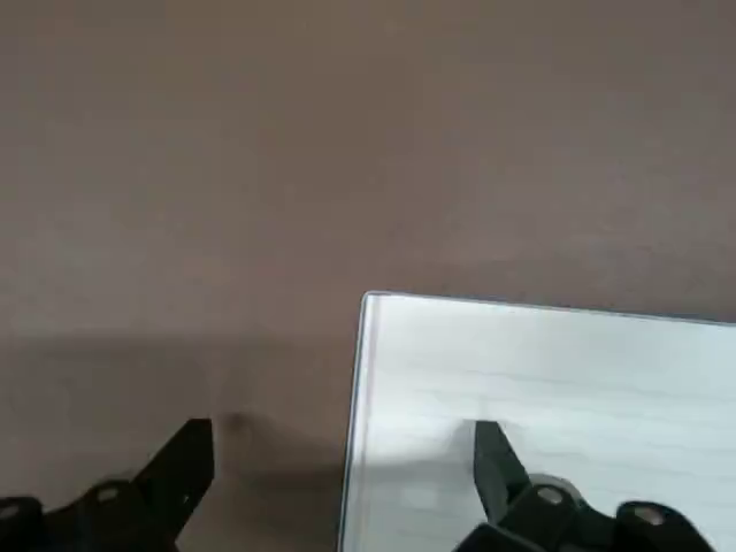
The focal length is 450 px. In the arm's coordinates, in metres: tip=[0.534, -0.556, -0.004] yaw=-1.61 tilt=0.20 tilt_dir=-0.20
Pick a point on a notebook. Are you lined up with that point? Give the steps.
Notebook: at (612, 403)
Where the gripper would land: (346, 427)
Error right in the image ≈ 0.088 m
Error up in the image ≈ 0.010 m
Image right, in the arm's axes = (cos(yaw), sin(yaw)) = (cos(-1.61), sin(-1.61)) = (-0.039, -0.999)
Image up, in the arm's axes = (-sin(yaw), cos(yaw)) = (0.999, -0.039)
Move = error right × image right + error up × image up = 0.088 × (-0.039, -0.999) + 0.010 × (0.999, -0.039) = (0.007, -0.088) m
Goal = tip + move = (0.534, -0.556) + (0.007, -0.088) = (0.541, -0.644) m
Length of the move = √(0.007² + (-0.088)²) = 0.088 m
Lined up (within 0.02 m)? 0.088 ≥ 0.02, so no
